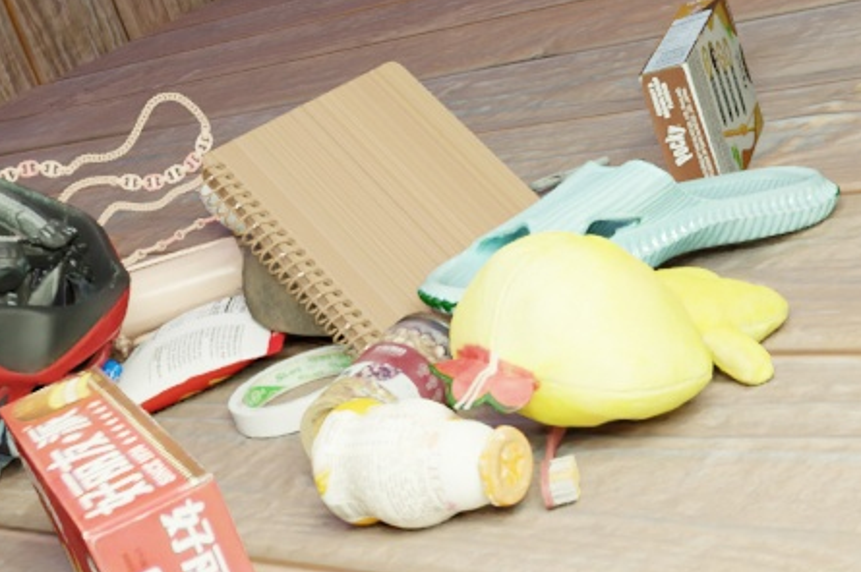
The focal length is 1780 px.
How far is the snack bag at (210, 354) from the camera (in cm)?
120.5
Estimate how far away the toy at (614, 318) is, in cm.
88.1
